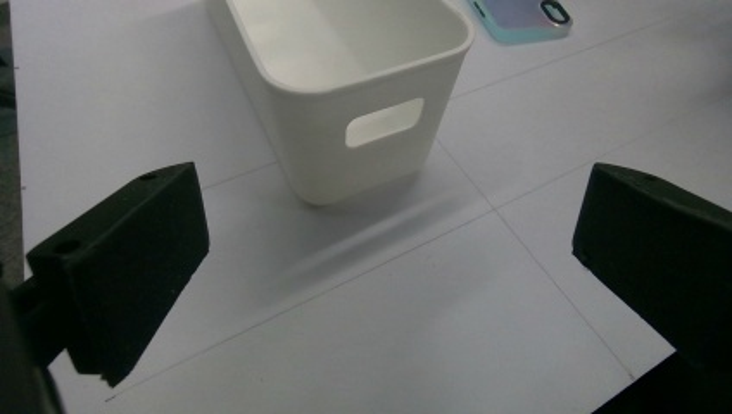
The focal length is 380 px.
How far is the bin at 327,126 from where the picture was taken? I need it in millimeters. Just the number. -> 160
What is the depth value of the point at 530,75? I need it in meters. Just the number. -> 0.297
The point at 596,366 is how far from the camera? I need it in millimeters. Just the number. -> 182
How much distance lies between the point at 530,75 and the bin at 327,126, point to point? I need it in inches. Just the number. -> 8.4
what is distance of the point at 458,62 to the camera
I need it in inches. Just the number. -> 6.4
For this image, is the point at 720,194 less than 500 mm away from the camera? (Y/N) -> Y
